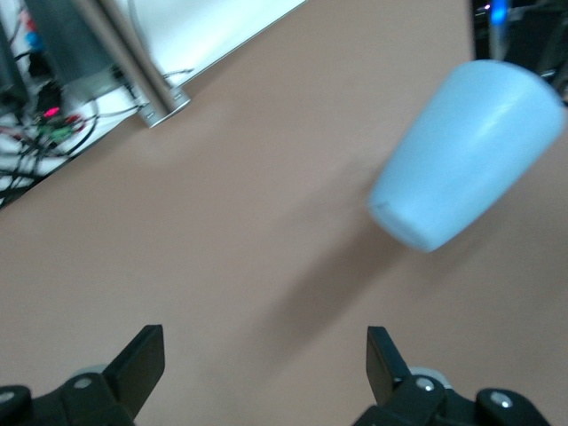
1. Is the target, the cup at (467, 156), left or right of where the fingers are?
right
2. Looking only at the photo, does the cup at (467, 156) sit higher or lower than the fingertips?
higher
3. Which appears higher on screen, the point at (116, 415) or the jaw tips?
the jaw tips
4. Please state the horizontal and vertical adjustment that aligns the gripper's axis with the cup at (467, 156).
11.1 cm to the right, 9.3 cm up
